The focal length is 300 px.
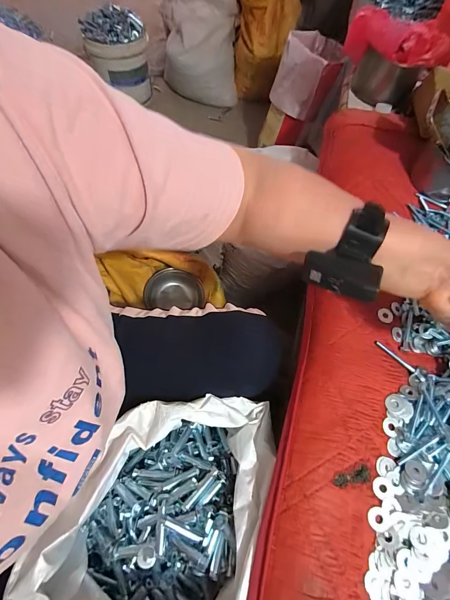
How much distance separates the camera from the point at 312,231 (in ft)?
1.003

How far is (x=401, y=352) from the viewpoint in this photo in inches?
15.78

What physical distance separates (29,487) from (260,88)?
1.608m

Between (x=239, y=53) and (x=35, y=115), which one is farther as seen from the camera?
(x=239, y=53)

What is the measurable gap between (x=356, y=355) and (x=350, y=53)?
67.0 cm

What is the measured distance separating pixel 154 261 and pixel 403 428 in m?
0.572

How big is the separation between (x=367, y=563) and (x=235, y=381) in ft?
0.754

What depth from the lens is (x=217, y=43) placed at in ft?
4.042

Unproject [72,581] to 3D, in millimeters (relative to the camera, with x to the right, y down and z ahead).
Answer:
(-176, 328, 361)

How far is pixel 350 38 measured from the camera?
621 mm

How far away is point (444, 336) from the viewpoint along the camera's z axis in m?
0.409

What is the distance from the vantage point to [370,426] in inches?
14.04

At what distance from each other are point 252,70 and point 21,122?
149.8 cm

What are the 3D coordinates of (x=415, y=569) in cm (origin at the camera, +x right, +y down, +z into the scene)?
(18.9, 26.5, 29.5)

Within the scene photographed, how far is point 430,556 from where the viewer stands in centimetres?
29.6

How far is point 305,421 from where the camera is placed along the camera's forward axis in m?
0.370

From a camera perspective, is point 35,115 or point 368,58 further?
point 368,58

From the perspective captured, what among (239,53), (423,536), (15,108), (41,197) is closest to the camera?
(15,108)

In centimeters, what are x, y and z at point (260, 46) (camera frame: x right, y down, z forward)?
(14.7, -101.0, 120.3)

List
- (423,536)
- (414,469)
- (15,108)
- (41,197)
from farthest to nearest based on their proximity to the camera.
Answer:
(414,469)
(423,536)
(41,197)
(15,108)

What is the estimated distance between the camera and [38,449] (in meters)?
0.252

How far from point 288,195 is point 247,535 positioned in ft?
1.255

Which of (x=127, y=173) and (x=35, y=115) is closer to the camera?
(x=35, y=115)
